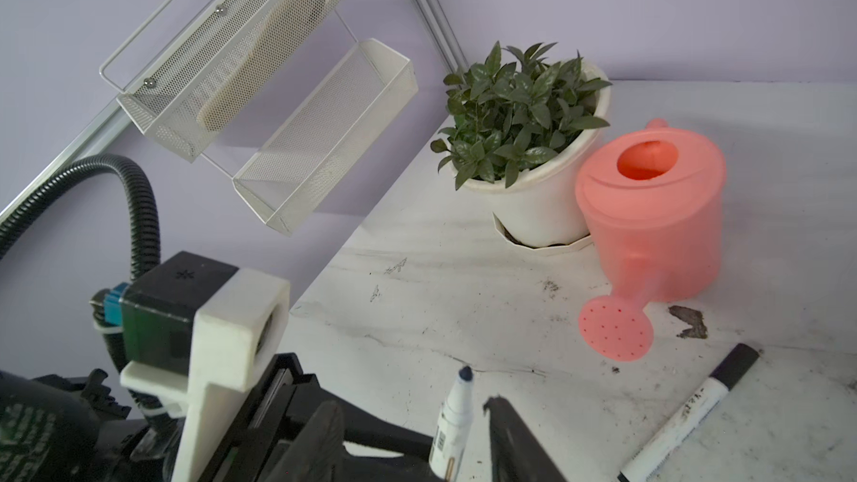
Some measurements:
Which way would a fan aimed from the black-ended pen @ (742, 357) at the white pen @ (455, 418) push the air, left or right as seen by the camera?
Left
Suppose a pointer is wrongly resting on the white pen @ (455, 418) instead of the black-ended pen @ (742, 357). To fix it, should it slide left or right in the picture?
Right
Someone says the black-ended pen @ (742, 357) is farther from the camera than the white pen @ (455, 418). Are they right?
Yes
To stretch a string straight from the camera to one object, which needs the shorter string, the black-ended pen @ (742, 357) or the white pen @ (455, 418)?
The white pen
